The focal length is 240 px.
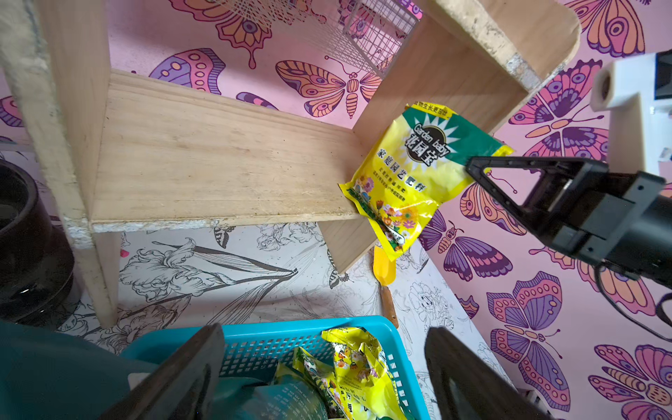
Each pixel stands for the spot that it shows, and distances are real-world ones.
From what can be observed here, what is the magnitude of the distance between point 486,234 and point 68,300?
2.739 feet

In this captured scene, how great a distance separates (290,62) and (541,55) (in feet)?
1.293

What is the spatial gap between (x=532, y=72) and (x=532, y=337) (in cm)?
63.9

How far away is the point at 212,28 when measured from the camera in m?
0.375

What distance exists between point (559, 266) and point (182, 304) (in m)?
0.776

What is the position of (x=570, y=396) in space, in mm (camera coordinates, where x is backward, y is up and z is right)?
(-536, -404, 559)

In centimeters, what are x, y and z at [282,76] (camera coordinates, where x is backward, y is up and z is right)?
(-48.8, 25.0, -8.8)

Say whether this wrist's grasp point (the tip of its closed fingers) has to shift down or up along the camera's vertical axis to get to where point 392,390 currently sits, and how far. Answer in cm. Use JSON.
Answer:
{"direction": "down", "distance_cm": 15.1}

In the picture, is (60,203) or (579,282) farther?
(579,282)

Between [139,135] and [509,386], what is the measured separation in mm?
294

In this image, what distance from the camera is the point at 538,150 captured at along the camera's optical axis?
0.563 m

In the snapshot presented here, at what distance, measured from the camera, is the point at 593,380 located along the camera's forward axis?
509mm

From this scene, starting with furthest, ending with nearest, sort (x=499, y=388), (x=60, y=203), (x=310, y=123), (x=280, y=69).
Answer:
(x=280, y=69), (x=310, y=123), (x=60, y=203), (x=499, y=388)

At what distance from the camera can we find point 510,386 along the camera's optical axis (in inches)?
2.53

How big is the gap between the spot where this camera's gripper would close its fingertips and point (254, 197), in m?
0.175

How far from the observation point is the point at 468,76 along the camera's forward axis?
30.0cm

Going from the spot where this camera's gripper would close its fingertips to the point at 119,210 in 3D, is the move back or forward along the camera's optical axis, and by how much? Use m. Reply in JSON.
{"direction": "forward", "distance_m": 0.078}

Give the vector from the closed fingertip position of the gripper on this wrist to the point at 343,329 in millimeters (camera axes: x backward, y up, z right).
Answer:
(-217, -102, 23)

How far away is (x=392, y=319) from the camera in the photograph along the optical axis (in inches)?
18.88

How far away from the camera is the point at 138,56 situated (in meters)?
0.362

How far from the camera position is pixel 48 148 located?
0.397ft

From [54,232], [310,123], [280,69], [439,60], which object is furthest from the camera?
[280,69]

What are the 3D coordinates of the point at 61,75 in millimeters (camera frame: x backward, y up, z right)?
(-111, 58, -125)

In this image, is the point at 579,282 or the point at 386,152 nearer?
the point at 386,152

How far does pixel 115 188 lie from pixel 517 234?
2.560 ft

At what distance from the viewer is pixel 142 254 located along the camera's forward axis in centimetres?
35.7

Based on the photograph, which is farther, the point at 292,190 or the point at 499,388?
the point at 292,190
